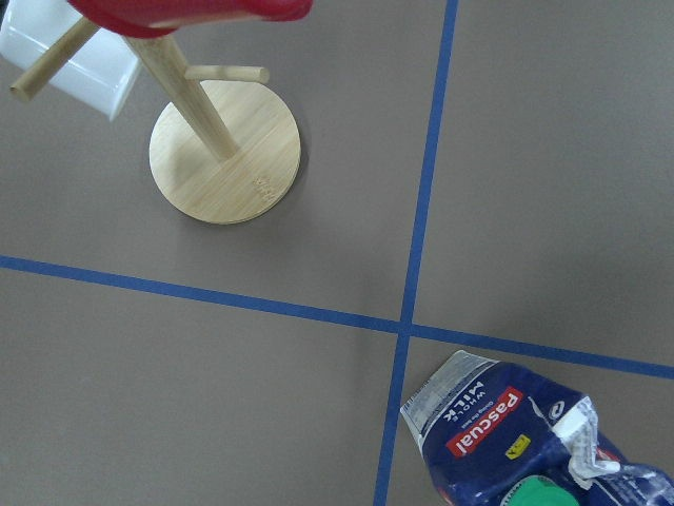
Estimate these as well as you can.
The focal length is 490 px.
(1) Is distance camera to the spot at (46,237) smaller than 30 centimeters?
Solution: No.
(2) What's the range from the camera to the spot at (214,49) (cm)? Leave out the unit.
Solution: 43.5
(3) Less than 80 centimeters from the camera: is that where the spot at (639,241) is?
Solution: Yes.
(4) Is the gap between the camera and the spot at (189,279) smaller than 90 centimeters?
Solution: Yes.
(5) From the spot at (189,279), how far is the spot at (312,90) (cm)? Leave out the unit.
Solution: 19.4
